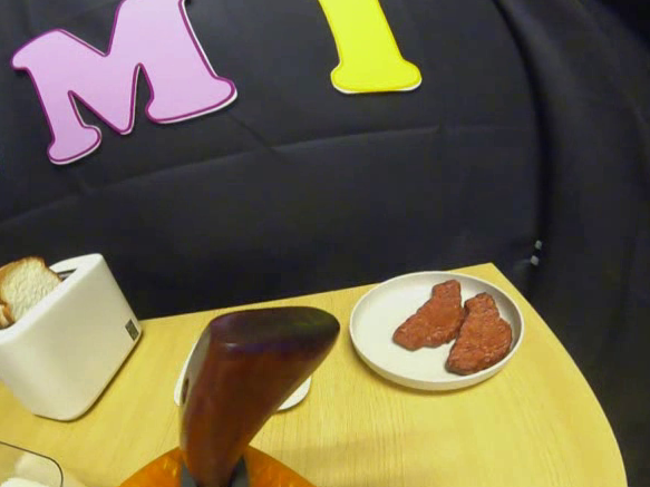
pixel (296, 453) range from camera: 265 mm
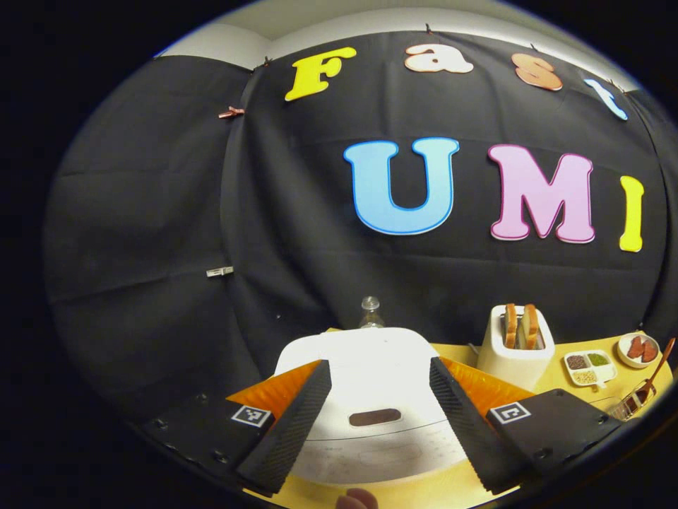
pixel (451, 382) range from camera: 91 mm
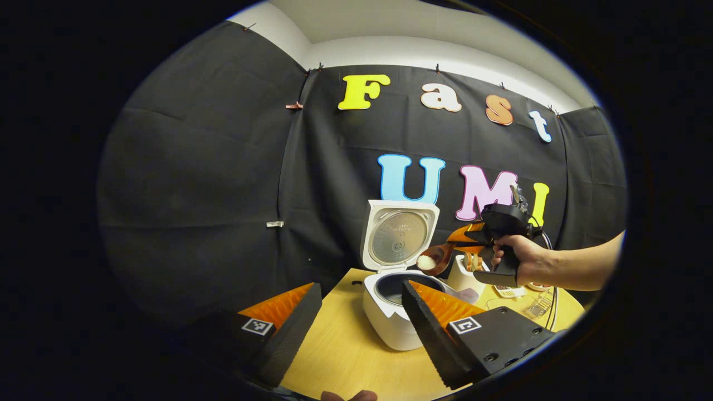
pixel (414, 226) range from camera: 520 mm
